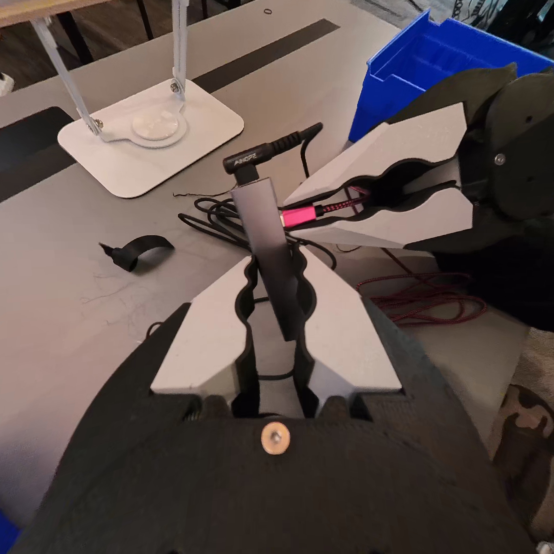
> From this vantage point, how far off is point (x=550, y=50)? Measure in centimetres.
around 188.0 centimetres
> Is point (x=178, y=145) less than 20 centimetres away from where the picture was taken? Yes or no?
no
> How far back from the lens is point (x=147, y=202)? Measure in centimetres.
around 29.9 centimetres
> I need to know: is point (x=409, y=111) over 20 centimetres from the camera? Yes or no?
no
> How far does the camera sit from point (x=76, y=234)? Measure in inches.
around 10.7 inches
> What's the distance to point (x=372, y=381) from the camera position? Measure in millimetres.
around 64 millimetres
